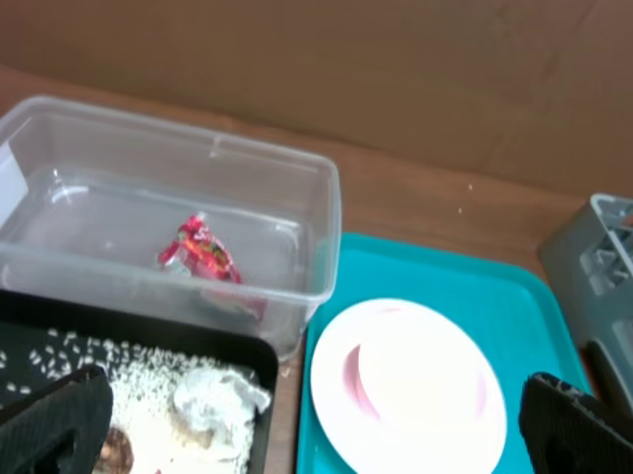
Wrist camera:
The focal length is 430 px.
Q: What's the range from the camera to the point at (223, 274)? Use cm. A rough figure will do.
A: Roughly 41 centimeters
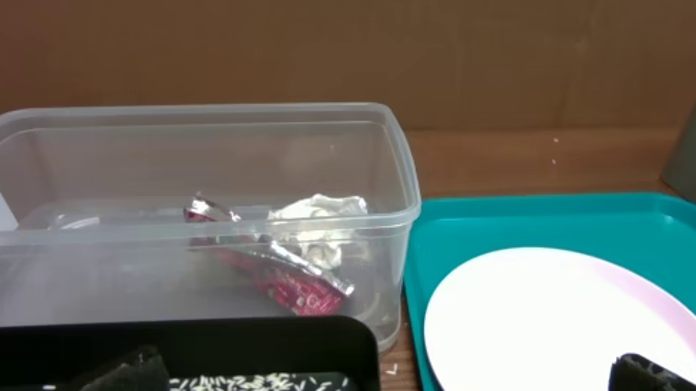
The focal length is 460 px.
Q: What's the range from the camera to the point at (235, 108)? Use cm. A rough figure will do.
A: Roughly 40 centimeters
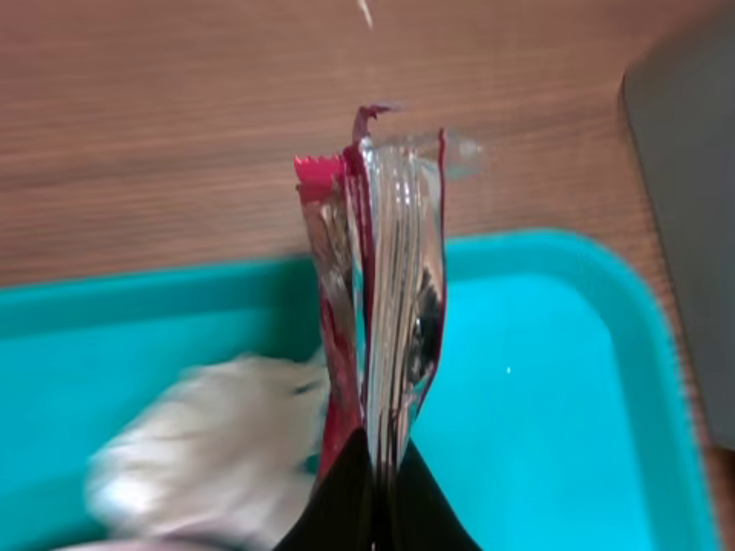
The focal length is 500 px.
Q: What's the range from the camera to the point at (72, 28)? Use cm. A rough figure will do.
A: Roughly 19 centimeters
